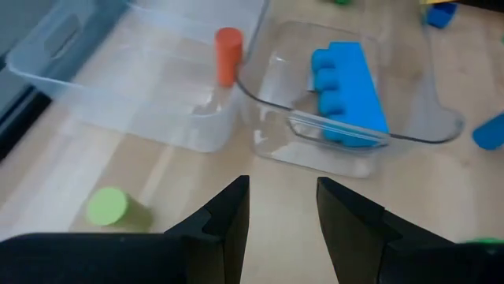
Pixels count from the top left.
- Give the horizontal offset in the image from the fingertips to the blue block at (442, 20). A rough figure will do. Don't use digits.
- two hundred seventy-one millimetres right
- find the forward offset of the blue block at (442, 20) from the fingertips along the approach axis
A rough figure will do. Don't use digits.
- three hundred twenty-six millimetres
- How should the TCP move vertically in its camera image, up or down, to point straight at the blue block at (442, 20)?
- up
